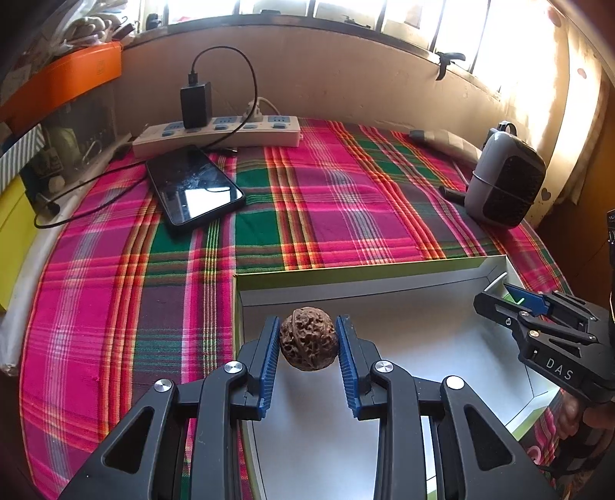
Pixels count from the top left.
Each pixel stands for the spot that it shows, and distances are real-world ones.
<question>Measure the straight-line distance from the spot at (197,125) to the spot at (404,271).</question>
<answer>32.5 cm</answer>
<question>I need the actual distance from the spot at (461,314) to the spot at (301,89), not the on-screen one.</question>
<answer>45.9 cm</answer>
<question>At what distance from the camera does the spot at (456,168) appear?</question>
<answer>37.2 cm</answer>
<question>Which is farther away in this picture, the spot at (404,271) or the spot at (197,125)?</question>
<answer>The spot at (197,125)</answer>
